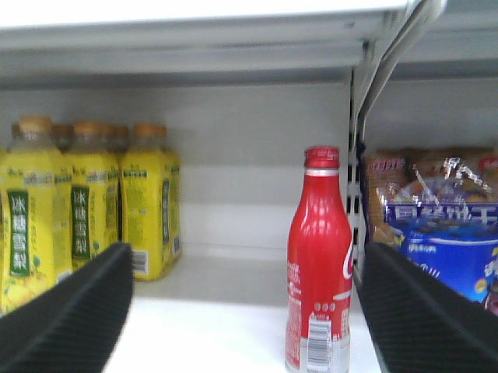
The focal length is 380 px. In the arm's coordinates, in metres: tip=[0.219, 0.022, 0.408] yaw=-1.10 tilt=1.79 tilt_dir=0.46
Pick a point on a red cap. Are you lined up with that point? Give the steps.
Red cap: pixel (320, 157)
Going straight down, the gripper lands: below the picture
Error right in the picture ≈ 0.060 m
Error up in the picture ≈ 0.182 m
Picture right, in the arm's axes = (cos(yaw), sin(yaw)) = (cos(-1.10), sin(-1.10)) = (0.454, -0.891)
Picture up, in the arm's axes = (-sin(yaw), cos(yaw)) = (0.891, 0.454)
Move = error right × picture right + error up × picture up = 0.060 × (0.454, -0.891) + 0.182 × (0.891, 0.454) = (0.189, 0.029) m
Goal = tip + move = (0.219, 0.022) + (0.189, 0.029) = (0.408, 0.051) m
Distance to move = √(0.189² + 0.029²) = 0.191 m
Lined up (within 0.02 m)? 0.191 ≥ 0.02, so no
